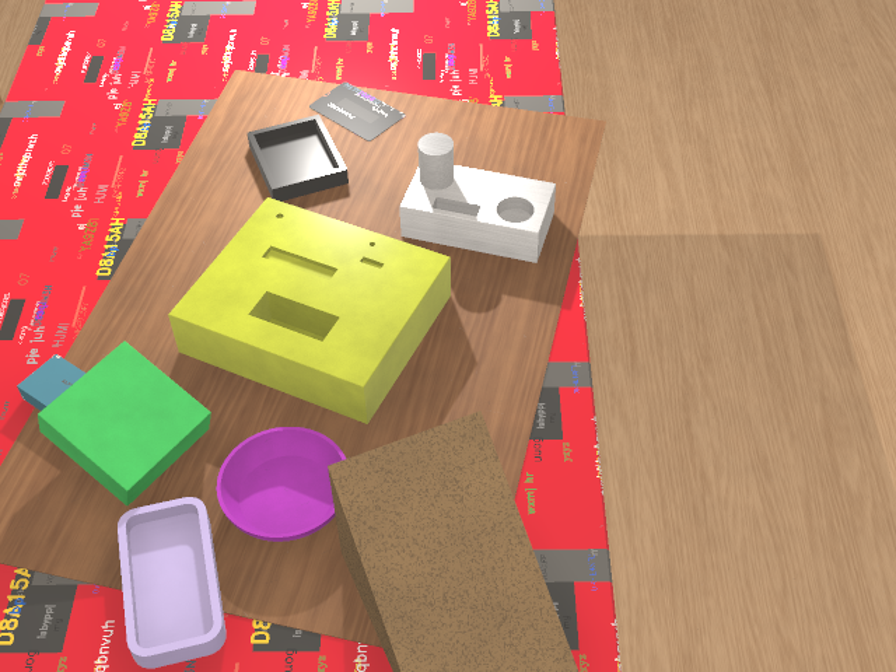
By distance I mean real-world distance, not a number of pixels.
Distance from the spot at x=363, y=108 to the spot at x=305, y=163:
10.2 cm
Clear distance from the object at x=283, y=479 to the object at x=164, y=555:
1.0 cm
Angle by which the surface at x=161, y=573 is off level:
0°
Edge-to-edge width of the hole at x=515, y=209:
3.3 cm
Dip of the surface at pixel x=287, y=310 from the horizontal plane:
90°
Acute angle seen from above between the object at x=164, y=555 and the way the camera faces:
13°
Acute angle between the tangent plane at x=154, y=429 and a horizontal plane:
17°
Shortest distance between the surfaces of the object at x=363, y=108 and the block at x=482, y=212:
8.8 cm
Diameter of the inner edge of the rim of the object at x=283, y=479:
9.2 cm
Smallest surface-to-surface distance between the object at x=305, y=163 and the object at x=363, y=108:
1.6 cm
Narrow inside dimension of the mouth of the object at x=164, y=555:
5.2 cm
